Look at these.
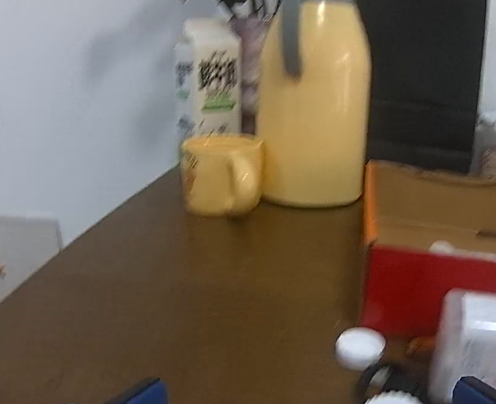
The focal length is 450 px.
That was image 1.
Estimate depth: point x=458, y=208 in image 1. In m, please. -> approximately 0.466 m
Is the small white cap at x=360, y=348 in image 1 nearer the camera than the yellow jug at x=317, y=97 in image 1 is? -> yes
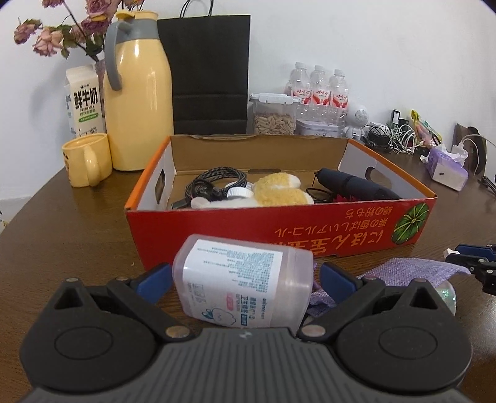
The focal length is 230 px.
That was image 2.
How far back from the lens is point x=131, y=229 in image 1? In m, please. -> approximately 0.491 m
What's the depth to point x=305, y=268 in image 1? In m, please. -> approximately 0.396 m
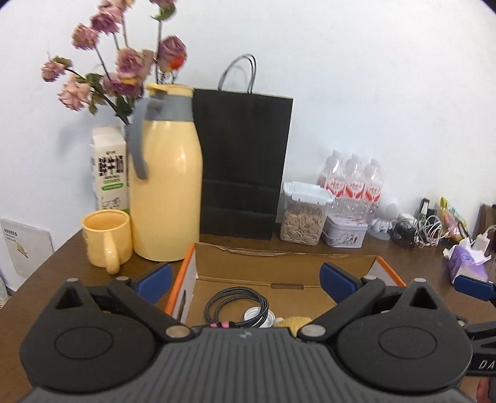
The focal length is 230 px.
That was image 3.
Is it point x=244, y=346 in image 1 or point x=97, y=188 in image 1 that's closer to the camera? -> point x=244, y=346 in image 1
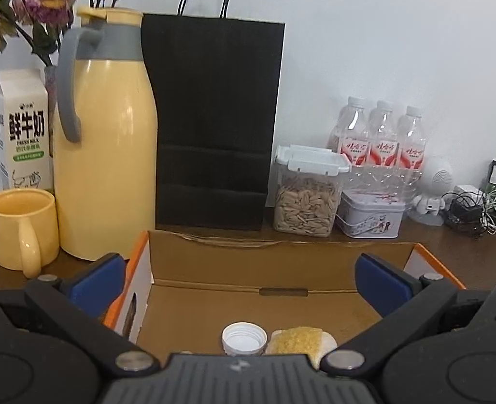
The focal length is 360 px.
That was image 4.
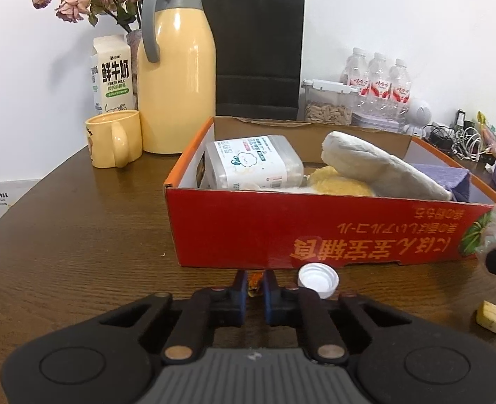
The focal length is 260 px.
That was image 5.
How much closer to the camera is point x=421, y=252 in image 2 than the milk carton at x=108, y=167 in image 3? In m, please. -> 0.194 m
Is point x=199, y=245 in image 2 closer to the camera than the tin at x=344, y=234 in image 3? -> yes
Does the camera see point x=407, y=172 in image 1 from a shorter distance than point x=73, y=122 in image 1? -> yes
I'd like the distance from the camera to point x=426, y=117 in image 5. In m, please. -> approximately 0.565 m
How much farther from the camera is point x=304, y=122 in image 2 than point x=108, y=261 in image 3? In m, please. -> 0.257 m
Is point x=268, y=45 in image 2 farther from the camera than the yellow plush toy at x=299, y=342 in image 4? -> yes
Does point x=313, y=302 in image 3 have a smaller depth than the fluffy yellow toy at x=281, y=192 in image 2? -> no
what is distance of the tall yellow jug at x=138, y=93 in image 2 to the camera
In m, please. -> approximately 0.337 m
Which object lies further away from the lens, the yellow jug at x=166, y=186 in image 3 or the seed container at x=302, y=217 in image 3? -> the seed container
